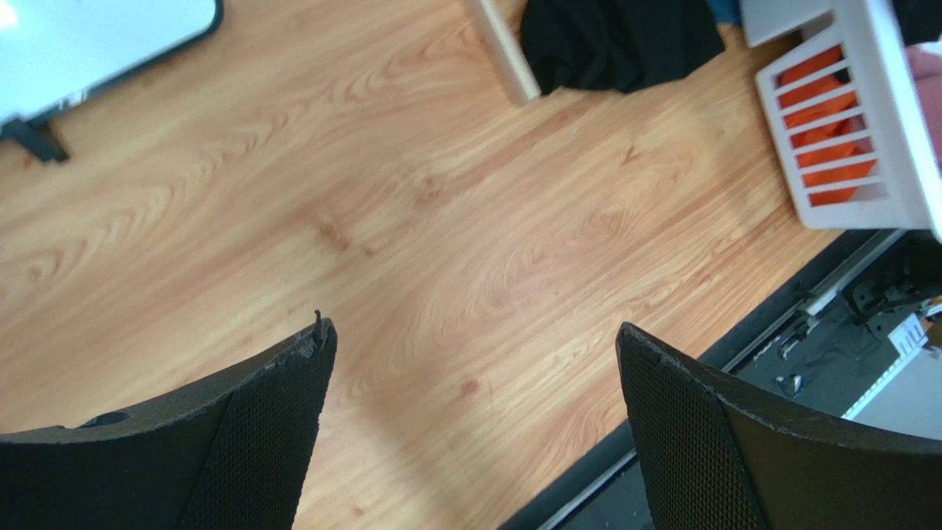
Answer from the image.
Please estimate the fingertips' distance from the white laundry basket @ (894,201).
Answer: about 42.6 cm
